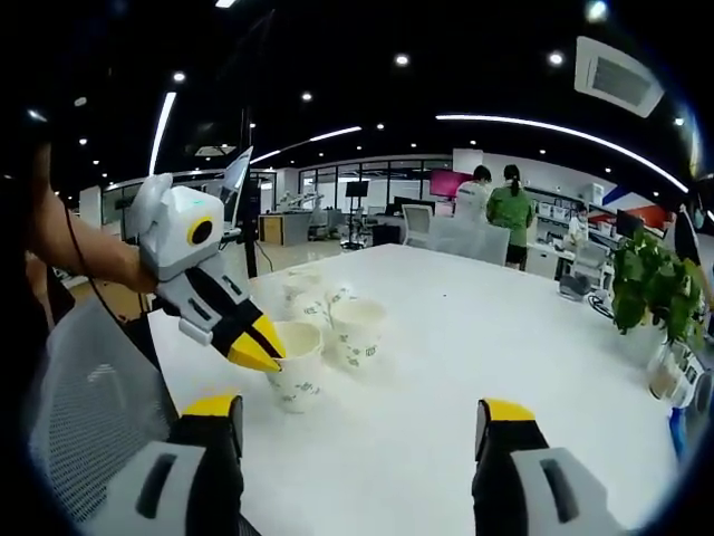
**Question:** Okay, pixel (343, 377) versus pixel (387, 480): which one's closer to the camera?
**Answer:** Pixel (387, 480)

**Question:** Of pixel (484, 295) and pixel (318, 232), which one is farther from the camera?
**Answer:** Pixel (318, 232)

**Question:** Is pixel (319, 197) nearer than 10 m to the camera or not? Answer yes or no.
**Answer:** Yes

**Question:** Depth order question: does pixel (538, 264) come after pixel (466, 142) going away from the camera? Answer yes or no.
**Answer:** No

